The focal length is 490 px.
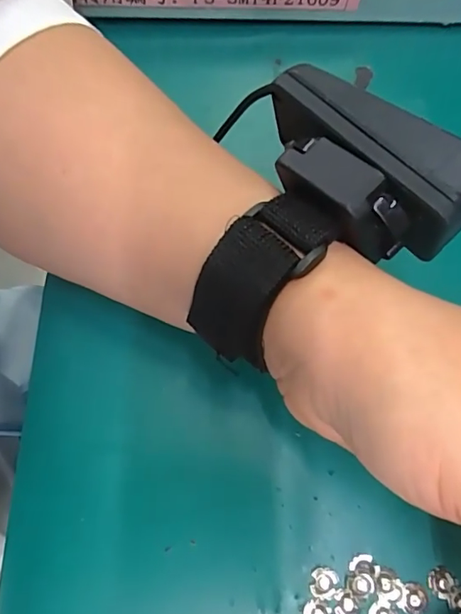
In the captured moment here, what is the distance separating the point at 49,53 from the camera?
0.186 meters

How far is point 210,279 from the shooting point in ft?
0.480

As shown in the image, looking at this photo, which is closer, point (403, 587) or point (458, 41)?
point (403, 587)

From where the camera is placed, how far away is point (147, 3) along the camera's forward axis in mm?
260

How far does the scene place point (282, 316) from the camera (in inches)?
5.45

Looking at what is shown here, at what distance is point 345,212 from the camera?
0.434ft

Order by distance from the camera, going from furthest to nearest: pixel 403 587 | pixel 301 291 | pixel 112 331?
pixel 112 331, pixel 403 587, pixel 301 291

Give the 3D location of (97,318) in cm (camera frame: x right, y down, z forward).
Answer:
(-5.9, 0.6, 21.8)

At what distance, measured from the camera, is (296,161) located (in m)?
0.144

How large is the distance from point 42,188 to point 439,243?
0.133m

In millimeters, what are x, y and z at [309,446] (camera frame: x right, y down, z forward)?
(32, 57, 196)

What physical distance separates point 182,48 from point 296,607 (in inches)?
11.19

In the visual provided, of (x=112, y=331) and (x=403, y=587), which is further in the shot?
(x=112, y=331)

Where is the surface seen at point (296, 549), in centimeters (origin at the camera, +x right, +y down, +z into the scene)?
(2.5, 9.3, 18.3)

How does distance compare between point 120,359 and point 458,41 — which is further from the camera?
point 458,41

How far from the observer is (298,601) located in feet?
0.580

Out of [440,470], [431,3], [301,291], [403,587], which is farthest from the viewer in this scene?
[431,3]

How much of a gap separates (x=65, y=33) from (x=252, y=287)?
0.134 metres

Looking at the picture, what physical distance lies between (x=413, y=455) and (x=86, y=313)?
0.507 feet

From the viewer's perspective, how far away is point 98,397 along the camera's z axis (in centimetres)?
24.8

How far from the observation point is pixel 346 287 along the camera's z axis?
13.3 centimetres

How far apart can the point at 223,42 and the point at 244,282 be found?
0.198 meters

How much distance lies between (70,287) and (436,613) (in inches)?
7.59
